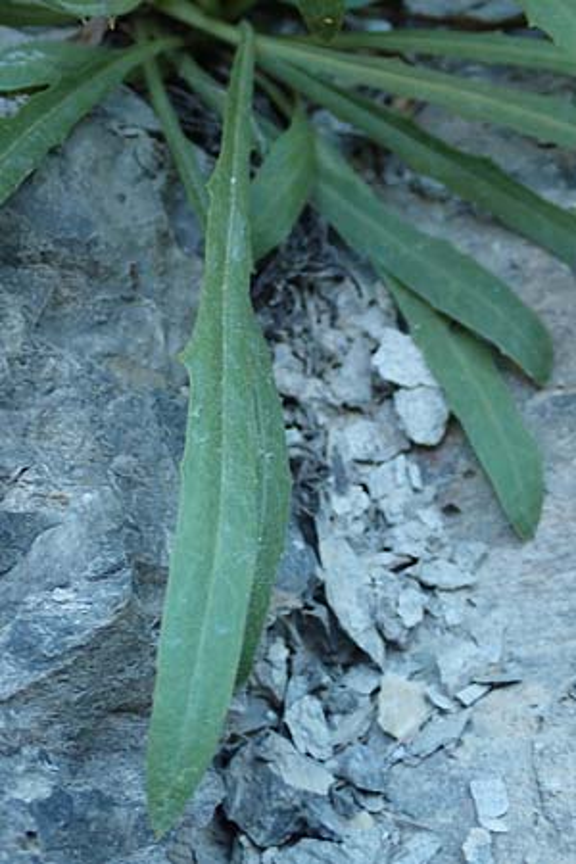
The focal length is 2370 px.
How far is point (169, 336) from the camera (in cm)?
36.4
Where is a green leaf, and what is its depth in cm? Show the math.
Pixel: (217, 490)
Opposite edges: (166, 830), (246, 29)
Size in pixels = √((246 - 166)² + (830 - 29)²) = 805 px
True size ≈ 10.7 cm
Depth = focal length × true size / size in pixels = 2370 × 10.7 / 805 = 31.5 cm
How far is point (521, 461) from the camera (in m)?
0.357
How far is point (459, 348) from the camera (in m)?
0.371
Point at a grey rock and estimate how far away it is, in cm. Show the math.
Pixel: (352, 596)
Opposite edges: (327, 536), (379, 665)
Size in pixels = √((379 - 327)² + (665 - 536)²) = 139 px
True size ≈ 2.0 cm
Depth = focal length × true size / size in pixels = 2370 × 2.0 / 139 = 34.1 cm
